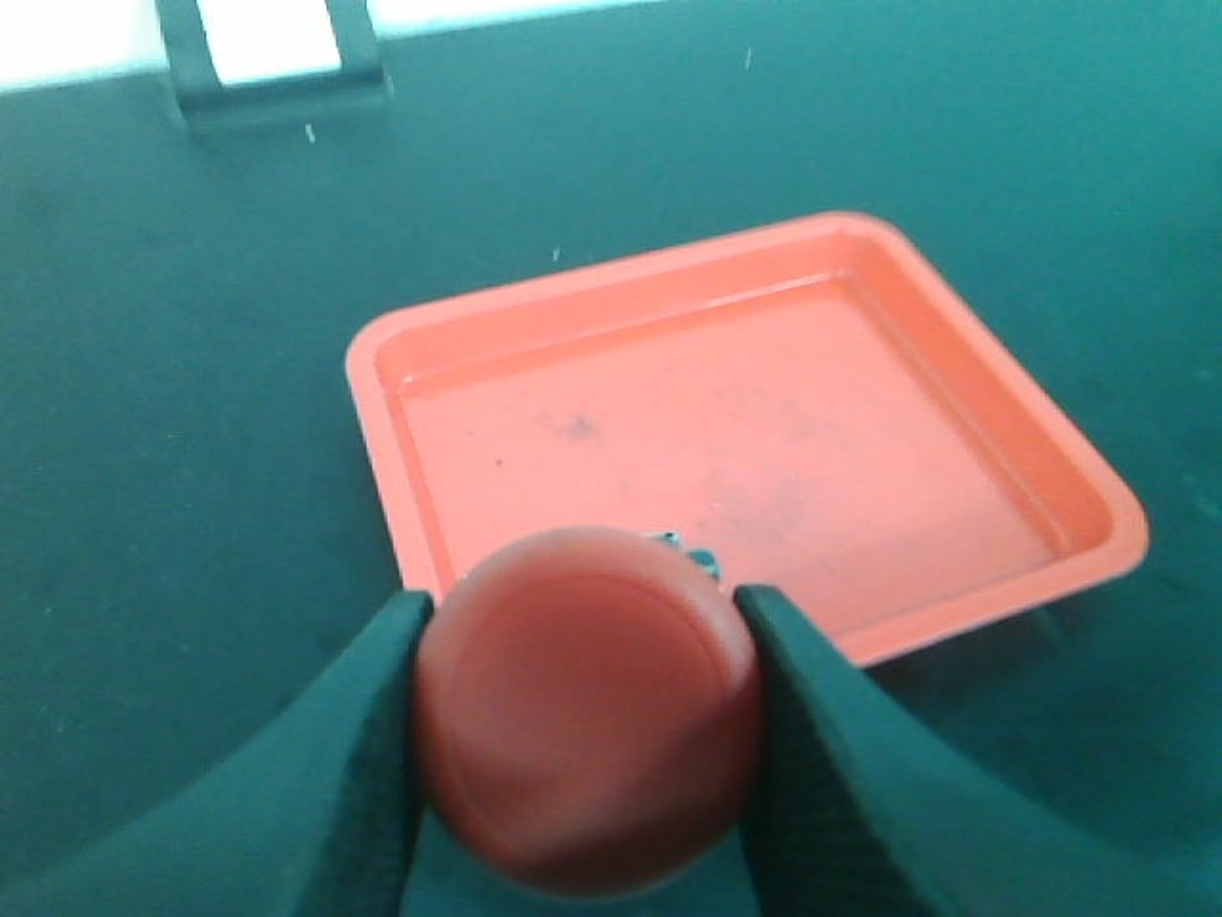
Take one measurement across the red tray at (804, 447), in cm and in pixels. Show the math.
Physical span: about 33.1 cm
Endpoints: (394, 540), (1046, 393)
Span in the image = sqrt((1046 - 394)^2 + (540 - 393)^2) = 668 px
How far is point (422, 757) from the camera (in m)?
0.097
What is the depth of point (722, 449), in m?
0.494
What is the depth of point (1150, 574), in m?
0.455
